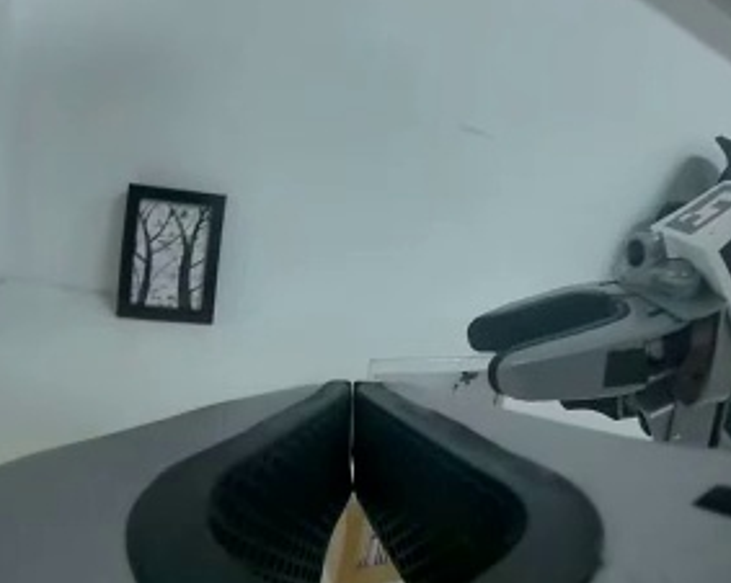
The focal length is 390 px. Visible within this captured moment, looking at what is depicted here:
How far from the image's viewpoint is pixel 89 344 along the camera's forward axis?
359 millimetres

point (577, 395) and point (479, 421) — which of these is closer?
point (479, 421)

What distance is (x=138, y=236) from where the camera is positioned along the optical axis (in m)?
0.391

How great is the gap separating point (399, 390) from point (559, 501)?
2.33 inches

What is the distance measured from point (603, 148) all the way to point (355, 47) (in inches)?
16.45

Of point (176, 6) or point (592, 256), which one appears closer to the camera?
point (176, 6)

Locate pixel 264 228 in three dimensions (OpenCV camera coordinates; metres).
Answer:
(-0.120, -0.072, 0.450)

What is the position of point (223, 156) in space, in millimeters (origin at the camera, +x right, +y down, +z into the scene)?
(-162, -148, 403)

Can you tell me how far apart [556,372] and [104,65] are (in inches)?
19.53

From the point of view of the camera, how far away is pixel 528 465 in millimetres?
69

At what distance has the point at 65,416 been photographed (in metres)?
0.345

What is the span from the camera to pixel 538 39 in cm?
43.3

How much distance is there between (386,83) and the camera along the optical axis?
41.3 centimetres

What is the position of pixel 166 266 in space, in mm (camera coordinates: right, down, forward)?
(-223, -20, 411)

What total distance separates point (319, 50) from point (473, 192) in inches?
10.72

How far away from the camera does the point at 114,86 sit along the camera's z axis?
338mm

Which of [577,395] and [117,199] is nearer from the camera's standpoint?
[577,395]

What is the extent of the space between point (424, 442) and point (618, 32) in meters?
0.678

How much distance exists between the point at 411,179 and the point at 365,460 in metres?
0.409

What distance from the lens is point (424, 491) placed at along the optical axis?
8.6 cm

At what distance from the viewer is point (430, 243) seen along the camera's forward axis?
0.514 metres

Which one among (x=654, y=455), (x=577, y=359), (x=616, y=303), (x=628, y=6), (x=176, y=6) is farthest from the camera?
(x=628, y=6)

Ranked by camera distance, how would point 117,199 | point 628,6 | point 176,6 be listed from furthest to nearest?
point 628,6 > point 117,199 > point 176,6
